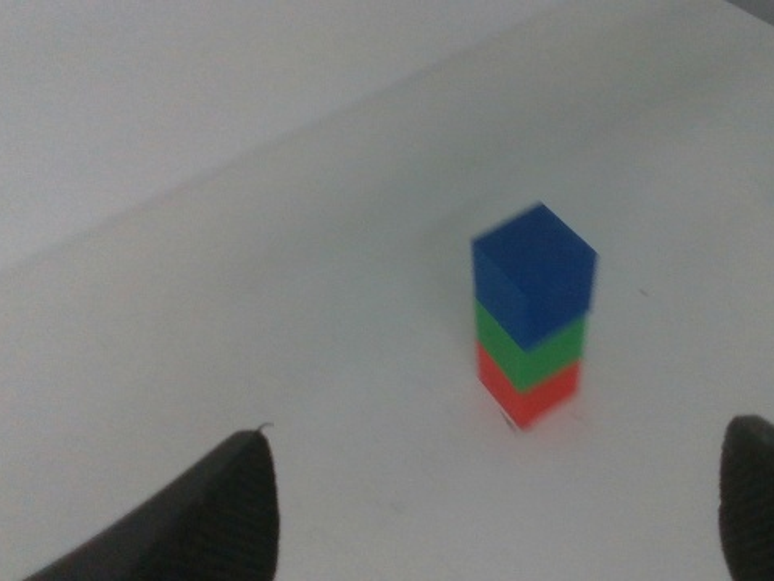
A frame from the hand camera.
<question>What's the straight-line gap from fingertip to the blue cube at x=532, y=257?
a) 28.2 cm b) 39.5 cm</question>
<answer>a) 28.2 cm</answer>
